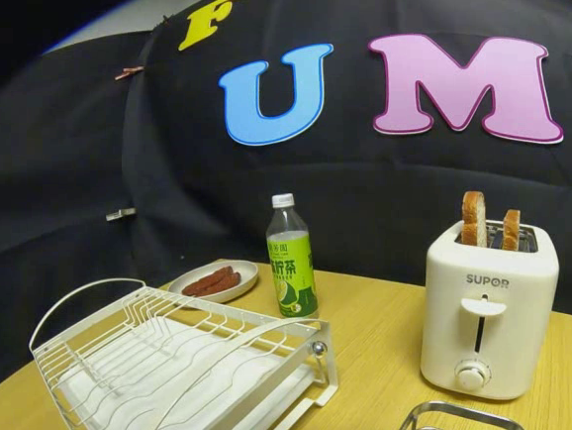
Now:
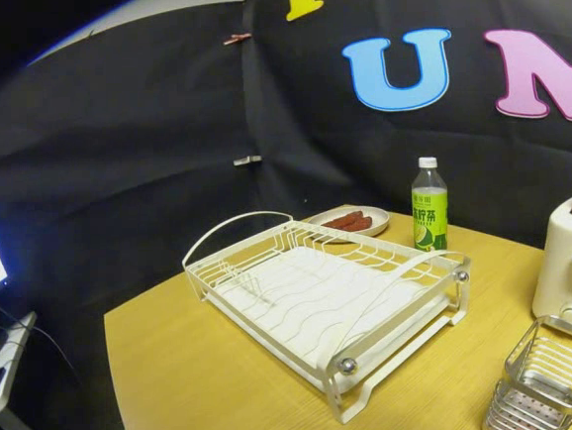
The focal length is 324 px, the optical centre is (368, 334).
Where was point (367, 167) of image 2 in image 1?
[240, 212]
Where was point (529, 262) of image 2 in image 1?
[416, 307]
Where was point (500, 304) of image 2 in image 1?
[382, 368]
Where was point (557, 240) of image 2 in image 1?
[440, 280]
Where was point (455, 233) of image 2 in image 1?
[331, 281]
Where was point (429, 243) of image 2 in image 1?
[292, 300]
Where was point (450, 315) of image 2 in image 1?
[317, 393]
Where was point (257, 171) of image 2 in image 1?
[132, 226]
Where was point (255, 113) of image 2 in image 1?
[132, 159]
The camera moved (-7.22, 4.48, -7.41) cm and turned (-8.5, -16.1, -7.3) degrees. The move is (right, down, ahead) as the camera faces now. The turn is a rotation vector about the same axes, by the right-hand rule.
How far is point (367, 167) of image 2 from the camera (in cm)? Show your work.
Match in image 1: (240, 212)
Lens distortion: too large to triangulate
Estimated depth ~ 80.9 cm
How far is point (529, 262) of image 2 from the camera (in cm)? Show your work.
Match in image 1: (416, 307)
Lens distortion: too large to triangulate
Estimated depth ~ 53.4 cm
